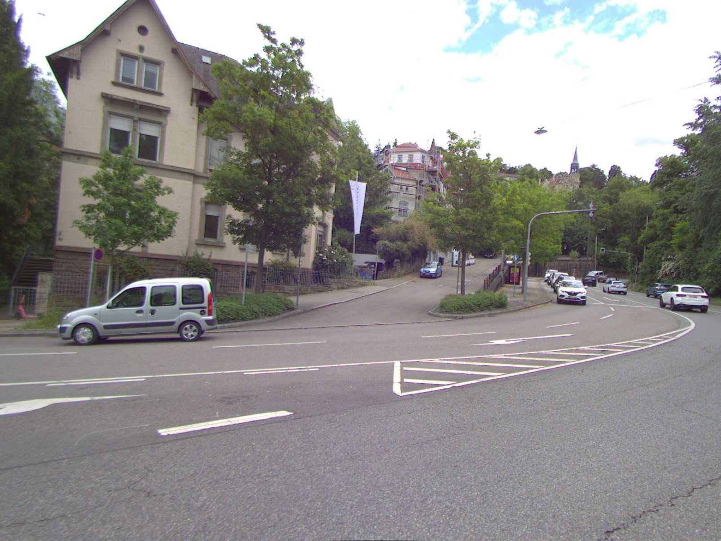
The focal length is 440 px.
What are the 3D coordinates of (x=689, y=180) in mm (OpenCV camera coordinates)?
(36531, -9606, 48012)

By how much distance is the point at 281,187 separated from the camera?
19345mm

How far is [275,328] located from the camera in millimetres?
15107

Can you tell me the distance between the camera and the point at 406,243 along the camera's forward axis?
140ft

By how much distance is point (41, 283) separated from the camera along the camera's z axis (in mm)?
20338

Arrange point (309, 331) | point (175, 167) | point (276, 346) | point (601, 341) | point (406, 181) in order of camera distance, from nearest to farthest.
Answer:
point (276, 346), point (601, 341), point (309, 331), point (175, 167), point (406, 181)

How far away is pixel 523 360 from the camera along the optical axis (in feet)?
28.1

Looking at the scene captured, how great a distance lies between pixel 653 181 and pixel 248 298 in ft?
218

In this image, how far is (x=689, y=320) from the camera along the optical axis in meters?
18.3

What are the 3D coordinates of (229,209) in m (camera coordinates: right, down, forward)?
(-7.46, -3.32, 25.64)

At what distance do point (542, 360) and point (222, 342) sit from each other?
749 centimetres

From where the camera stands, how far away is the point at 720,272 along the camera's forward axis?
3801cm

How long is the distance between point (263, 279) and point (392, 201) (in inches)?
1432

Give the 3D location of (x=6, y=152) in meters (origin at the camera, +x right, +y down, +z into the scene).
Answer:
(-13.95, -4.46, 18.10)

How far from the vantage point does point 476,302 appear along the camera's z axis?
22.4 metres

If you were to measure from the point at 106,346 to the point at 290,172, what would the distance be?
10510 mm

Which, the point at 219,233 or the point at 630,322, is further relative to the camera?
the point at 219,233

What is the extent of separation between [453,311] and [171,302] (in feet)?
41.3

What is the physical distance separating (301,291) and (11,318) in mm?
13744

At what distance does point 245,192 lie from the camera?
60.3 feet

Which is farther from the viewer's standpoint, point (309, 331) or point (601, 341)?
point (309, 331)

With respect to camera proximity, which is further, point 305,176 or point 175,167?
point 175,167

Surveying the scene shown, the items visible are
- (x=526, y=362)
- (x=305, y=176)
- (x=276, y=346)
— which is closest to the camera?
(x=526, y=362)
